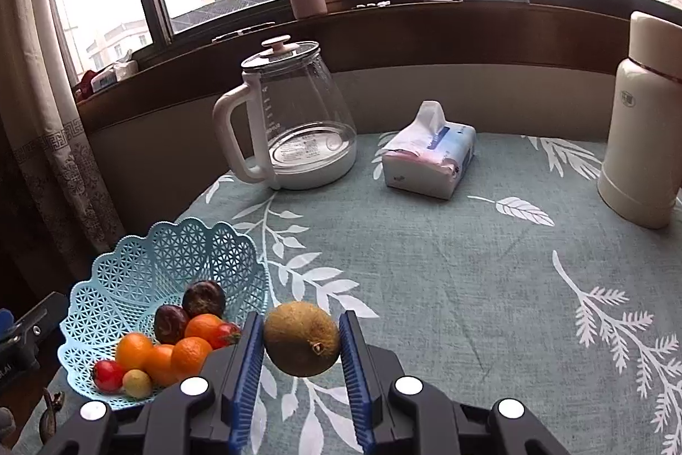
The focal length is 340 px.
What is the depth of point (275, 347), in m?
0.112
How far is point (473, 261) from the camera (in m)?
0.295
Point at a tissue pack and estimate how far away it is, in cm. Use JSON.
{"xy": [426, 159], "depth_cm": 37.4}
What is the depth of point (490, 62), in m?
0.474
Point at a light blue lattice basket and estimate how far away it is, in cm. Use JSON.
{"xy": [148, 272], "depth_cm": 35.4}
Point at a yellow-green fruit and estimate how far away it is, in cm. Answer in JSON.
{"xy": [299, 332], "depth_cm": 10.9}
